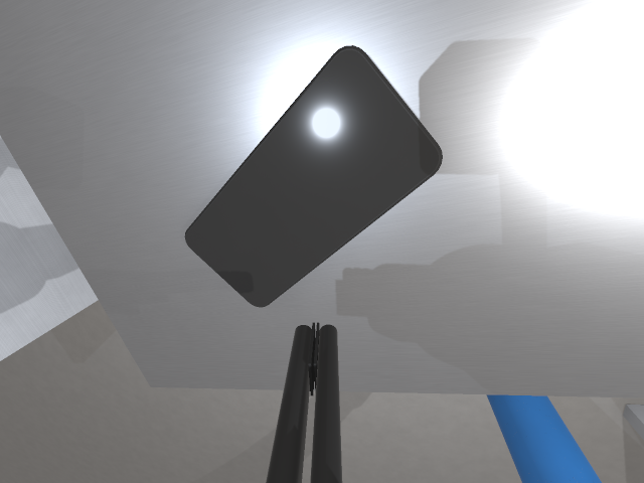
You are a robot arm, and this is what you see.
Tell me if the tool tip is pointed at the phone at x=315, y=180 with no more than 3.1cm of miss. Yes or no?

No.

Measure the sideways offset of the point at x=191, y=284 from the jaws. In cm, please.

9.6cm left.

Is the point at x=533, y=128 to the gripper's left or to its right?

Right.

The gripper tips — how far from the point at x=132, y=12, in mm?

Roughly 181mm.

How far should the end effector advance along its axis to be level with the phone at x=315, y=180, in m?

Roughly 0.053m.

